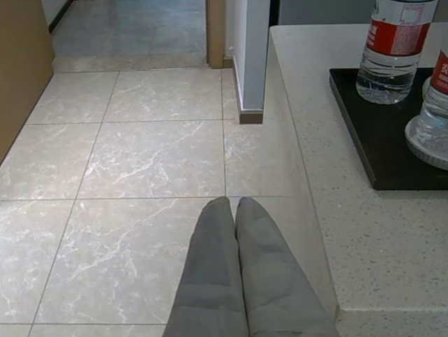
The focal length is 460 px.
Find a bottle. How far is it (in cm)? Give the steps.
Pixel: (405, 3)
Endpoints: (368, 32), (422, 45)
Size in the image = √((422 − 368)² + (45 − 32)²) = 56 px
Physical size ≈ 6.0 cm
Depth = focal length × physical size ÷ size in the image = 460 × 6.0 ÷ 56 = 49.3 cm
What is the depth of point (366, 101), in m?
0.57
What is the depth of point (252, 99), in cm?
222.6
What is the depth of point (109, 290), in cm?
151.1
